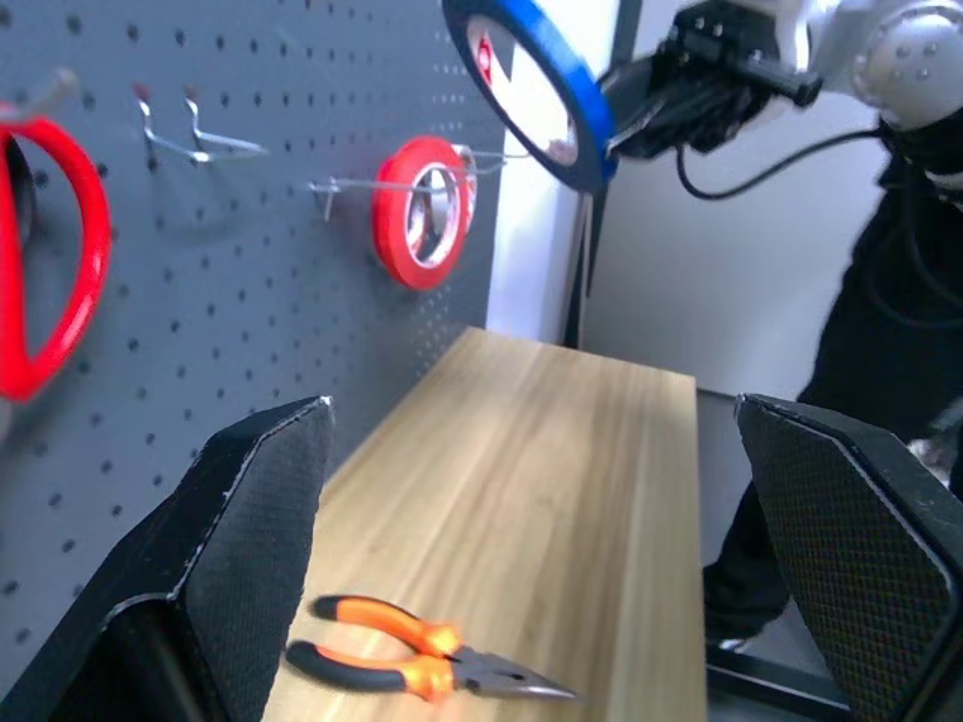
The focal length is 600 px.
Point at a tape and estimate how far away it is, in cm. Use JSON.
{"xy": [426, 158], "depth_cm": 42.2}
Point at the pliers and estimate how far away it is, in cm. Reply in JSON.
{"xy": [446, 665], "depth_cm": 31.6}
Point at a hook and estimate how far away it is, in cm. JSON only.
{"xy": [238, 149], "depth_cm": 28.0}
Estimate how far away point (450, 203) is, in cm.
46.5
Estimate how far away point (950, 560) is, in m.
0.059
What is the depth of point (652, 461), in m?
0.531
